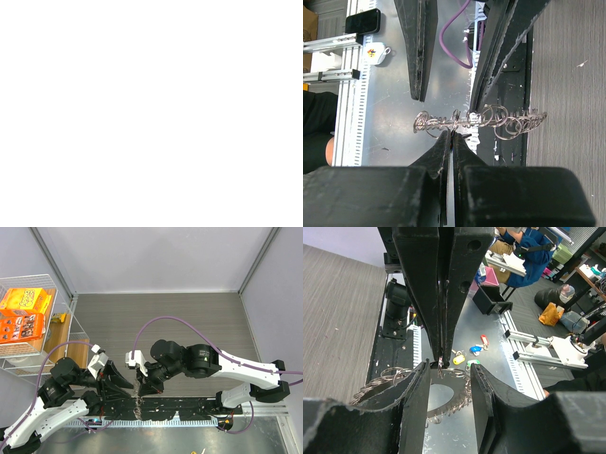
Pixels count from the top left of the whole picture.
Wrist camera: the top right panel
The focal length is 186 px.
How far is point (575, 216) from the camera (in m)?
0.03
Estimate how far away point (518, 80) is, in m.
0.43
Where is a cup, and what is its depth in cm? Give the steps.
Pixel: (377, 52)
Endpoints: (377, 42), (377, 65)
Apparent size = 65 - 42 = 23 px
True size ~ 6.6 cm
Distance from the camera = focal length * true size / apparent size = 186 * 6.6 / 23 = 53.4 cm
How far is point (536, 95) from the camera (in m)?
0.41
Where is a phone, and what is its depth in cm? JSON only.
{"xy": [362, 21], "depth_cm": 58.5}
